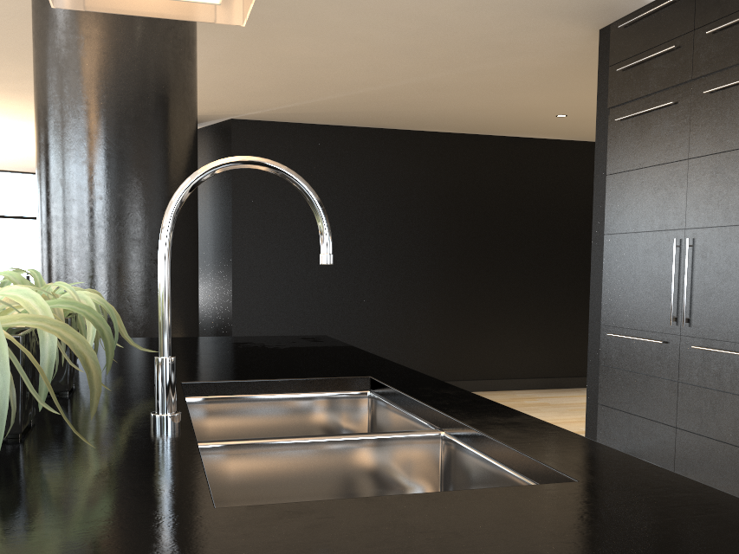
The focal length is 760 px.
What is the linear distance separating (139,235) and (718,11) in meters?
2.88

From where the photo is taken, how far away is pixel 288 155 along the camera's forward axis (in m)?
7.60

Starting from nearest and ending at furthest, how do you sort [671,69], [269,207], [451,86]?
[671,69], [451,86], [269,207]

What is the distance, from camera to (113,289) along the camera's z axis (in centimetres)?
350

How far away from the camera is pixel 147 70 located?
11.9 ft

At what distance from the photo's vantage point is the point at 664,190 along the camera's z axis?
3976 millimetres

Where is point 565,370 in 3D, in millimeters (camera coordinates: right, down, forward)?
(2186, 1040, 8490)

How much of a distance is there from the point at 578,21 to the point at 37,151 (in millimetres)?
3001

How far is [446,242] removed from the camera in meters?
8.08

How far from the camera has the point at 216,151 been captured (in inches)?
303

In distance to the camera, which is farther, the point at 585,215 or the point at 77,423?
the point at 585,215

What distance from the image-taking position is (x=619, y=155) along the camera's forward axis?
4.36 metres

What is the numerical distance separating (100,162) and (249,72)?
2466 mm

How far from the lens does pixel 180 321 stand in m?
3.81

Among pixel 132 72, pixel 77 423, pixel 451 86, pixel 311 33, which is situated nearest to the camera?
pixel 77 423

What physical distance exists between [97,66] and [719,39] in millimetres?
2834

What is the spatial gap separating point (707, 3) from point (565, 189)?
478 centimetres

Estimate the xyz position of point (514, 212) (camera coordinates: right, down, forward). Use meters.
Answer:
(1.55, -0.69, 8.29)

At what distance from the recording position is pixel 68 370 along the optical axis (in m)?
1.44

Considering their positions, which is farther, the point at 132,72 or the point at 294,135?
the point at 294,135

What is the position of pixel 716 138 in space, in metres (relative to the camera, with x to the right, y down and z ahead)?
(1.61, -0.64, 3.62)

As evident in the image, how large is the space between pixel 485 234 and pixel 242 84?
3244 millimetres
